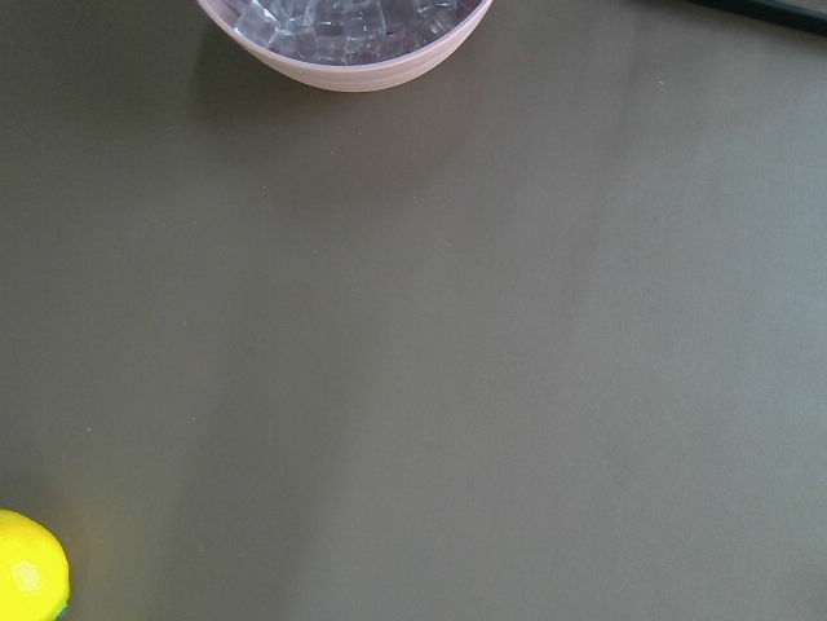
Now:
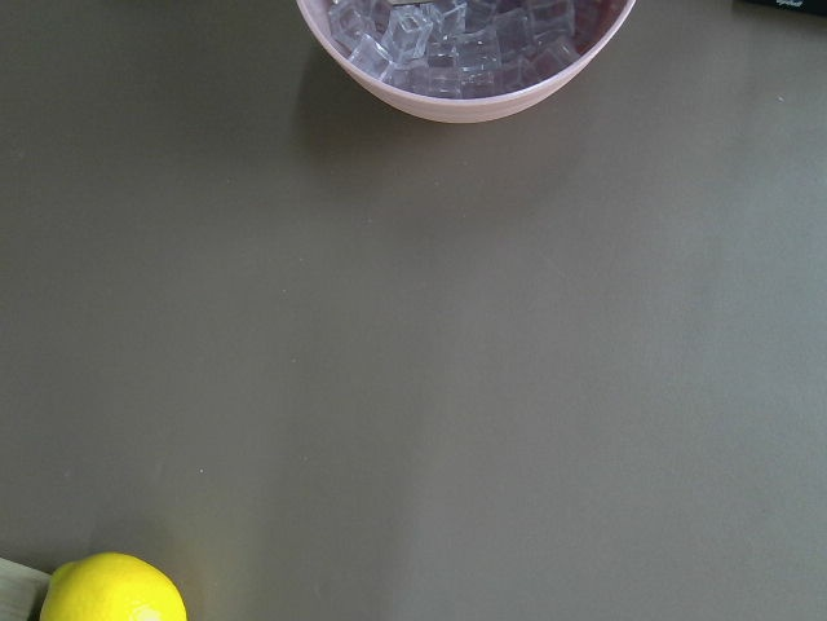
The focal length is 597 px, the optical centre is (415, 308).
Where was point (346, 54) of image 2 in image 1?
[234, 22]
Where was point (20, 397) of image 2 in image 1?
out of view
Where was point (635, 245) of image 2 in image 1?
[518, 218]
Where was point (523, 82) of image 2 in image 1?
[405, 51]
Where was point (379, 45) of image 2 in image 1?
[267, 11]
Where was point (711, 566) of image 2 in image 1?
[577, 522]
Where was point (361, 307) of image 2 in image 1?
[252, 271]
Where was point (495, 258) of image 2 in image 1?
[385, 227]
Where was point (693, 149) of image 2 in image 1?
[577, 127]
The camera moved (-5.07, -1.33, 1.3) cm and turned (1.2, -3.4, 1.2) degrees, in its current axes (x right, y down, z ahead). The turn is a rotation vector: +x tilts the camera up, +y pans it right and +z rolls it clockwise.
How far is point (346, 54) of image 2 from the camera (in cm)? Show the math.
Same point in image 1: (234, 22)
Lens distortion: small
Corrected for the turn = (234, 22) rotated by (-1.2, 3.4, -1.2) degrees = (268, 45)
Disparity in x = 268 - 346 = -78 px
Pixels from centre = 268 - 415 = -147 px
Depth = (focal length * move right - pixels from centre * move ahead) / disparity = (597 * (-5.07) - (-147) * 1.3) / (-78) = (-3026.79 - (-191.1)) / (-78) = -2835.69 / (-78) = 36.4 cm
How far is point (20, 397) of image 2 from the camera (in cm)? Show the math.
Same point in image 1: out of view, so can't triangulate
Depth by eye: about 41.4 cm
